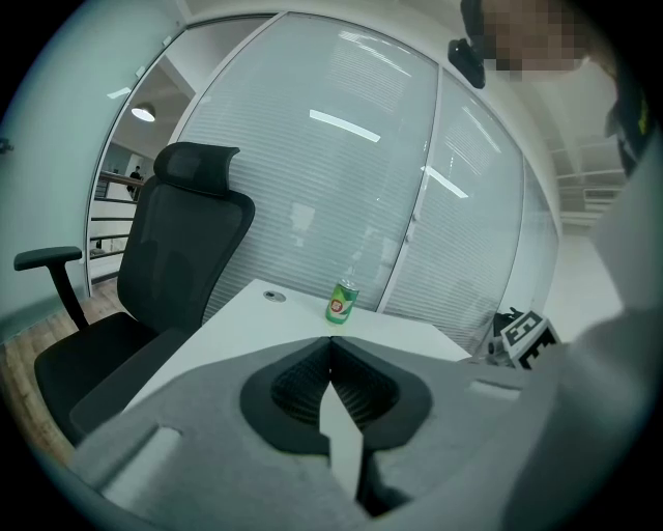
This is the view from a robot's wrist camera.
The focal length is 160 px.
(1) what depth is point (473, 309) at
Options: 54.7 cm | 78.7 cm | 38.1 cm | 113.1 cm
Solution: 78.7 cm
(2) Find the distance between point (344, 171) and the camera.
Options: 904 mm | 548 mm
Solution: 548 mm
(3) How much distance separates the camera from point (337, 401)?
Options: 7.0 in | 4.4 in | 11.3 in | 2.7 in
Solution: 7.0 in
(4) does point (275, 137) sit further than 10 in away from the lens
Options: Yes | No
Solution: Yes
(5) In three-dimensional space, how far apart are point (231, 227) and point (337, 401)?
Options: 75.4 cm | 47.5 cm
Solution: 47.5 cm
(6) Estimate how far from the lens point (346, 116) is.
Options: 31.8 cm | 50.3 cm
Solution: 50.3 cm
